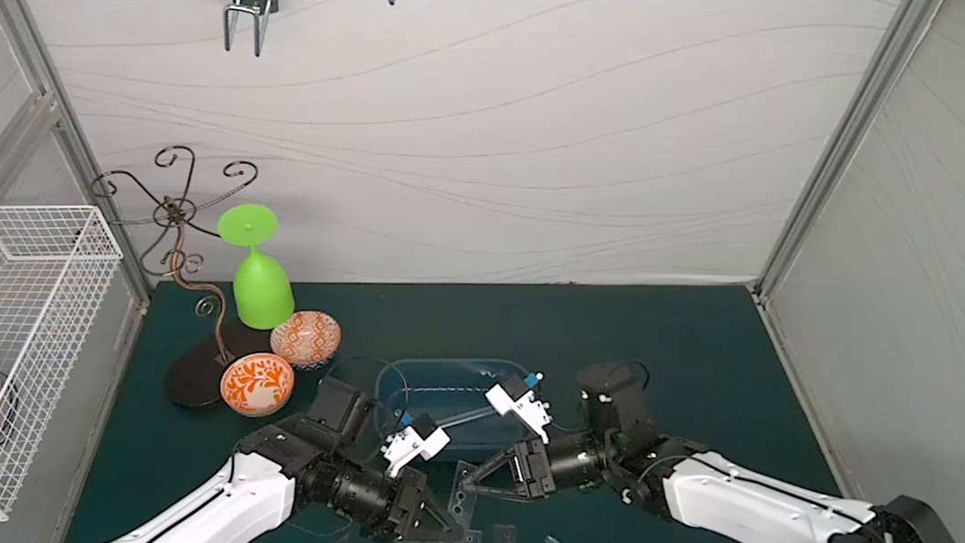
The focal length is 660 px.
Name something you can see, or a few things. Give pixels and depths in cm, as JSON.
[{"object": "metal wire cup stand", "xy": [195, 376], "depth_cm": 107.4}, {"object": "green plastic goblet", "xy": [261, 296], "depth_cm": 90.9}, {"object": "red blue patterned bowl", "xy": [311, 340], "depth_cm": 114.5}, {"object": "brown stencil ruler", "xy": [505, 536], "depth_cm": 92.5}]
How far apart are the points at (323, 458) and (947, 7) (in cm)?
96.5
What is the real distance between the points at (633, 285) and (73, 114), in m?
0.990
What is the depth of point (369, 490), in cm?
69.8
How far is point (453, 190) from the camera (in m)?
1.122
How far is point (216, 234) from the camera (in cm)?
83.7
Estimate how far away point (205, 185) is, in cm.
91.1
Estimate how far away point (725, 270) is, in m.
1.248
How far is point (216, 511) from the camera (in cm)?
53.0
